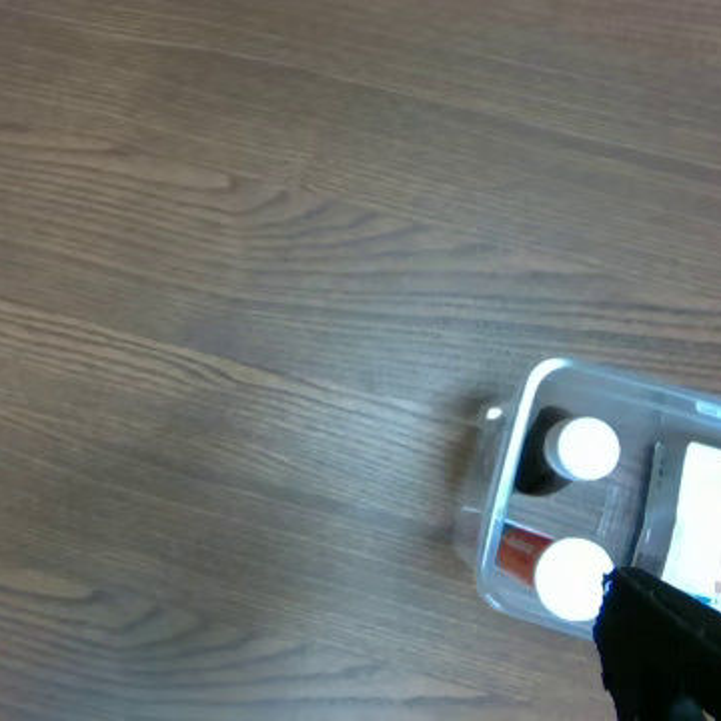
Counting only the direction the gripper points, the container at (655, 413) is ahead of the jaw tips by 29.6 cm.
Centering the tool tip on the container at (655, 413) calls for a sideways translation of 24.1 cm to the right.
